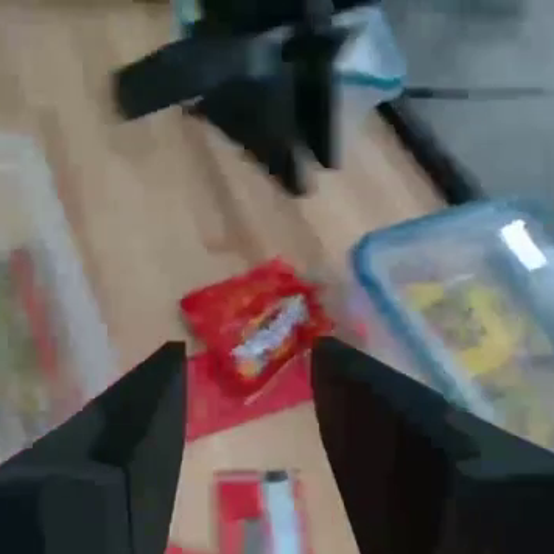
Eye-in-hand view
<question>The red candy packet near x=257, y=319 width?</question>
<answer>6 centimeters wide.</answer>
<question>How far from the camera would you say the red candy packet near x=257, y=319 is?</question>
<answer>Somewhere near 30 centimeters.</answer>
